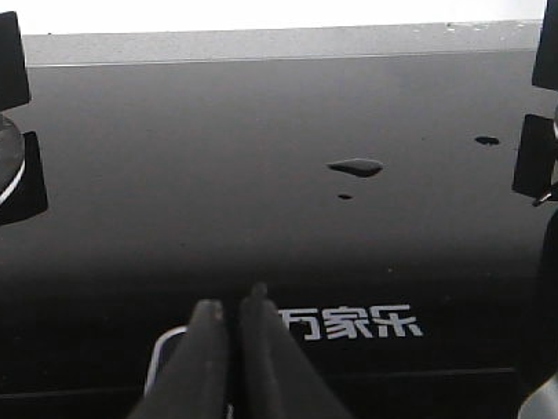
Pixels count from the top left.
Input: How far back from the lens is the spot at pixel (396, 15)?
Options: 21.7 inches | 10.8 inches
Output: 21.7 inches
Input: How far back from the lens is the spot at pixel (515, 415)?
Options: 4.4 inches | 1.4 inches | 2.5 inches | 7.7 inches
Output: 7.7 inches
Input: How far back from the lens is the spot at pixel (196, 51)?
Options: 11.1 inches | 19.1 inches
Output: 19.1 inches
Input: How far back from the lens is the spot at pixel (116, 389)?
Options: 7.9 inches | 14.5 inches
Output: 7.9 inches
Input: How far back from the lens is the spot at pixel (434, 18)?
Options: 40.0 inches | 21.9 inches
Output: 21.9 inches
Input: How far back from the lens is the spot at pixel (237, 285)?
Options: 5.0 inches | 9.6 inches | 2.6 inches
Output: 9.6 inches
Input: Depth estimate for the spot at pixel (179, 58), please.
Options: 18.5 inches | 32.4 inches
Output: 18.5 inches
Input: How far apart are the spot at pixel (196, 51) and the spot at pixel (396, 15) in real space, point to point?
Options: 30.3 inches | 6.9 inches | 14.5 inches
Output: 6.9 inches
